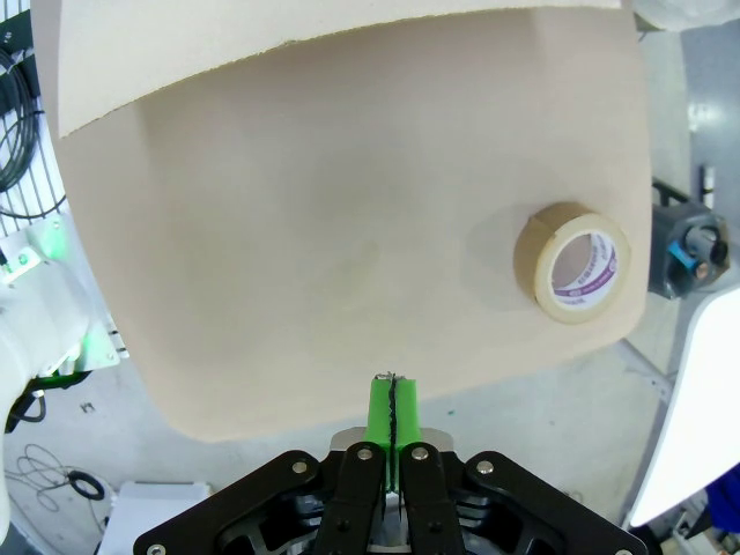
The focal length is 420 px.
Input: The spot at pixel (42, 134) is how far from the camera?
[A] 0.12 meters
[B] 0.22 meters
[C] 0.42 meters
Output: [C]
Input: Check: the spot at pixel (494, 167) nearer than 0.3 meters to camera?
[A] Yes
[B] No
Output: [B]
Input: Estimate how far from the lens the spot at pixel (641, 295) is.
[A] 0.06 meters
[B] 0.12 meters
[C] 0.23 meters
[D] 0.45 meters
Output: [D]
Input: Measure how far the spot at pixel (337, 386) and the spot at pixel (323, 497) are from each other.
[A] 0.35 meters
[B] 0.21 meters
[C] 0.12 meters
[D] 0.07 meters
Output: [A]
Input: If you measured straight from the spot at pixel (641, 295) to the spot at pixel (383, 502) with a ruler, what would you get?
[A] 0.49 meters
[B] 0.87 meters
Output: [A]
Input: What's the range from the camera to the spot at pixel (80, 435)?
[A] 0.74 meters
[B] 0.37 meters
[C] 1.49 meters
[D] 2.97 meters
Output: [C]
